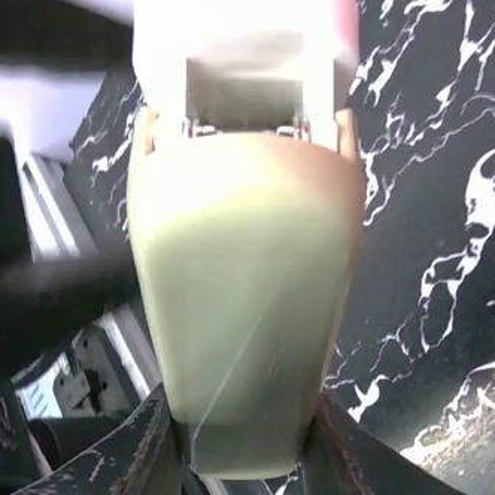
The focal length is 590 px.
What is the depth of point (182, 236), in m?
0.077
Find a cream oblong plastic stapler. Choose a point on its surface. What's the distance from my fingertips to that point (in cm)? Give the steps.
Where the fingertips would meet: pixel (246, 398), depth ≈ 14.9 cm
Cream oblong plastic stapler: pixel (245, 170), depth ≈ 7.4 cm
Forward = object depth - fingertip depth = 7.4 - 14.9 = -7.5 cm
Right of the fingertips ≈ 0.1 cm
Down from the fingertips ≈ -3.9 cm
Straight-line distance = √(forward² + right² + down²) = √((-7.5)² + 0.1² + (-3.9)²) = 8.5 cm
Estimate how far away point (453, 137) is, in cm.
25.9
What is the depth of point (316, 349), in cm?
9.9
